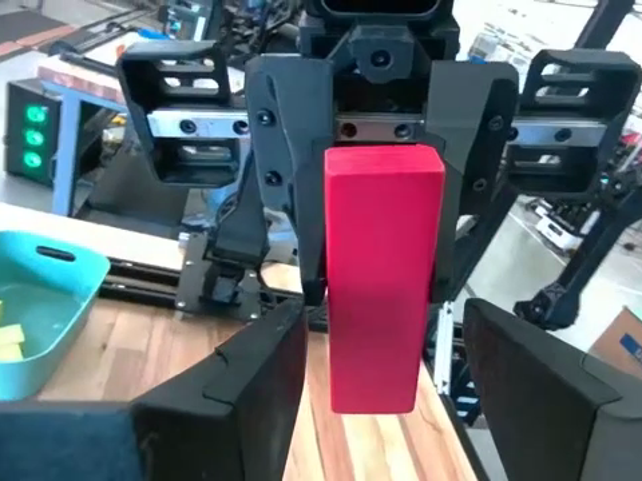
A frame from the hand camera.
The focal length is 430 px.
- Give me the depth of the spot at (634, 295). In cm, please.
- 342.7 cm.
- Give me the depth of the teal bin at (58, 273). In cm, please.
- 59.8 cm.
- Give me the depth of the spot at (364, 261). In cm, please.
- 10.2 cm.
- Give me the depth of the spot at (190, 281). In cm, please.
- 69.2 cm.
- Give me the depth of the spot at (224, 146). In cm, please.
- 19.2 cm.
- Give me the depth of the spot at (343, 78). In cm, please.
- 16.1 cm.
